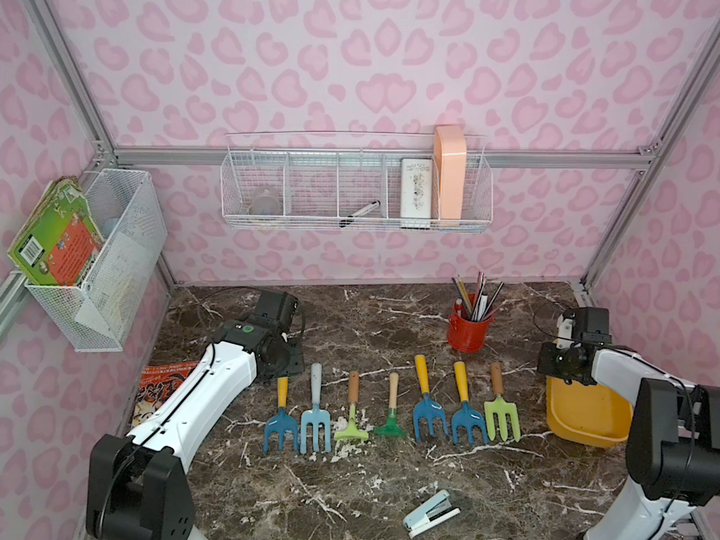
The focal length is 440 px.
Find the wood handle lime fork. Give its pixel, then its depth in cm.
(500, 406), 98.5 cm
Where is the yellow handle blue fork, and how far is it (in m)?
(427, 408), 0.979 m
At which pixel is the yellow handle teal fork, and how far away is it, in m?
(279, 422), 0.964 m
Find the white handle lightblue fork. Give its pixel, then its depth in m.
(316, 416), 0.972 m
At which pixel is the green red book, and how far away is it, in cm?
(61, 238), 74.0 cm
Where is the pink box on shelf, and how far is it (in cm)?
(451, 149), 82.9 cm
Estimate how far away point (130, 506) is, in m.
0.460
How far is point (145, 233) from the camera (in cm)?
94.4
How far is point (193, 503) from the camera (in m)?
0.485
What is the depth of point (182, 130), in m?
0.939
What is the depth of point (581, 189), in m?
1.058
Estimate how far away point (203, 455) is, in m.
0.920
